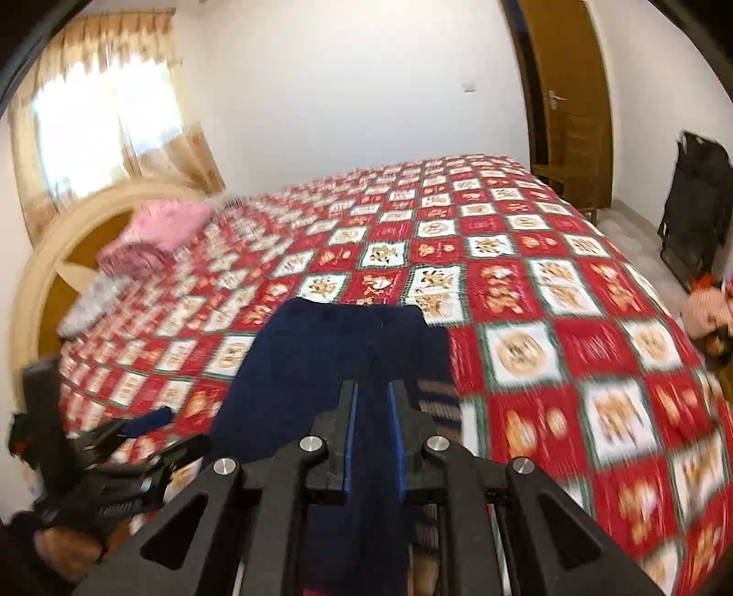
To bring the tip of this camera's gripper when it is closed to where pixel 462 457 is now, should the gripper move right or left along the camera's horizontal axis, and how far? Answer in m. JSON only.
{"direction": "right", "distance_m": 0.024}

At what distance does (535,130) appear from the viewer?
1526mm

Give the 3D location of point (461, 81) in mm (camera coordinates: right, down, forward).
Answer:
(664, -1699, 1435)

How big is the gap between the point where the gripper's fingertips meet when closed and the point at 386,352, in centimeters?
11.8

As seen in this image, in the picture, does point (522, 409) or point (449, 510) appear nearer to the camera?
point (449, 510)

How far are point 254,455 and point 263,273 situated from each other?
1.478ft

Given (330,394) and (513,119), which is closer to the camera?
(330,394)

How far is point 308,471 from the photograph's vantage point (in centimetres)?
6.8

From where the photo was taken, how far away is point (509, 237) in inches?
17.44

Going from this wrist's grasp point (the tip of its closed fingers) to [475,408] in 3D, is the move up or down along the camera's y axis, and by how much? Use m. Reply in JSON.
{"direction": "down", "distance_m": 0.047}

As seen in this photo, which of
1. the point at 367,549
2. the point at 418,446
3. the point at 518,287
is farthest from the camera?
the point at 518,287

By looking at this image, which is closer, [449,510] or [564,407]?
[449,510]

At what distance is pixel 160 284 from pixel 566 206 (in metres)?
1.22

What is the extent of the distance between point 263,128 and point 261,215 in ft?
4.35

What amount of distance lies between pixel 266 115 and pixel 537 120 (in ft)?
6.79

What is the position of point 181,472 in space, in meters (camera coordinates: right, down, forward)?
(-0.215, 0.179, 0.231)

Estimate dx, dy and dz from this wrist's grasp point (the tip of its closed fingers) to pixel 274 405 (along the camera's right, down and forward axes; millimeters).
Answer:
(-84, 42, 98)

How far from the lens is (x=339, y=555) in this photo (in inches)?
5.00

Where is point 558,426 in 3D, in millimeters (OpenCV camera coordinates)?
(162, 94, 188)

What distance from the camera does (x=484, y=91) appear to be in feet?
4.78

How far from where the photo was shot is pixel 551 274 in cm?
34.2

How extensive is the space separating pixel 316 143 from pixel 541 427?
220.0 centimetres

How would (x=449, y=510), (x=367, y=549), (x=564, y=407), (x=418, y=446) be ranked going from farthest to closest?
(x=564, y=407) → (x=367, y=549) → (x=418, y=446) → (x=449, y=510)

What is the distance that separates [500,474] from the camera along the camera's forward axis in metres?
0.06

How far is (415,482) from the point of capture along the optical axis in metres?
0.07

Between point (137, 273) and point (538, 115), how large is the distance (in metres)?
2.71

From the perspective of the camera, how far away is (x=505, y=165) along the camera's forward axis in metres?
0.83
